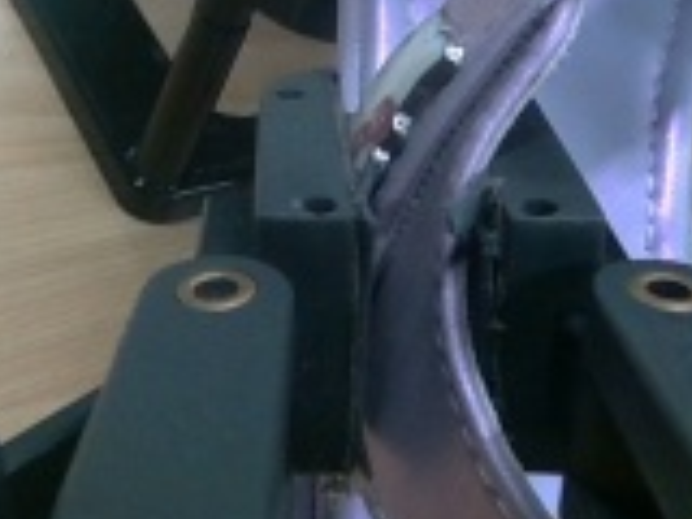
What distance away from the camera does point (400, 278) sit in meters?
0.095

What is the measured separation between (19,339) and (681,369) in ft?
0.708

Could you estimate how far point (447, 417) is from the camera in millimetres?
90

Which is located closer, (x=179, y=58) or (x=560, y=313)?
(x=560, y=313)

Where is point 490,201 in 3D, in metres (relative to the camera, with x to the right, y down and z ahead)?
(0.014, -0.006, 0.089)

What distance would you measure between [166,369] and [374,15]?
0.072 meters

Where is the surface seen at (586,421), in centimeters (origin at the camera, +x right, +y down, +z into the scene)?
(2.0, 1.4, 8.2)

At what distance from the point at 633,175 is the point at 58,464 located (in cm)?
9.0

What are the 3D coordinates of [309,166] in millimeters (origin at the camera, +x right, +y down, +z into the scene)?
(-4, -9, 94)

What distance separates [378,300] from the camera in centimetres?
9.7

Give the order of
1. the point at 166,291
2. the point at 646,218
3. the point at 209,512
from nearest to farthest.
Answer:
1. the point at 209,512
2. the point at 166,291
3. the point at 646,218

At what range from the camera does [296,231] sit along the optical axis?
85 millimetres

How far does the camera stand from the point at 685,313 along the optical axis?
0.246 ft

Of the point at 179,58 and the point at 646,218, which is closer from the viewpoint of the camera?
the point at 646,218

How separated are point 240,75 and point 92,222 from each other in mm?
95

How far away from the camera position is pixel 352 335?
3.44 inches

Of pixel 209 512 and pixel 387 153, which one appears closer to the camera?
pixel 209 512

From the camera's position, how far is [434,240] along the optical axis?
9.3 centimetres

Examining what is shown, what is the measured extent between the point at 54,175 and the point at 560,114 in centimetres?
20.1

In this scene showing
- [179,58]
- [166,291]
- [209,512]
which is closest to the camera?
[209,512]

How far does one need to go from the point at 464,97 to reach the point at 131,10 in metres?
0.265

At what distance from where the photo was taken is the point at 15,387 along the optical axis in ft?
0.806

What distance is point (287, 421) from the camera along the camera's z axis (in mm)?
65
